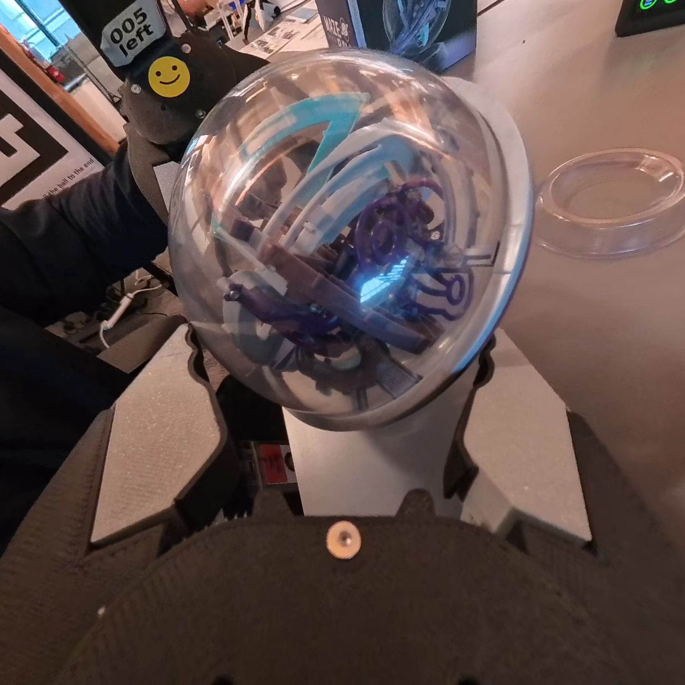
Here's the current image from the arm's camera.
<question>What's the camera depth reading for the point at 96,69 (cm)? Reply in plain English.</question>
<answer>It's 461.0 centimetres away.</answer>
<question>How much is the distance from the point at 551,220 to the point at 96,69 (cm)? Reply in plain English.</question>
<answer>My estimate is 737.5 centimetres.</answer>
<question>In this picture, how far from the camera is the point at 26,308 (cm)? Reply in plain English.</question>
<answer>The point at 26,308 sits about 31.2 centimetres away.</answer>
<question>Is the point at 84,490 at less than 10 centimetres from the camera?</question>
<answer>yep</answer>
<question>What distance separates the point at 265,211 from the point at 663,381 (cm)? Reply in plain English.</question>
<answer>Somewhere around 23.3 centimetres.</answer>
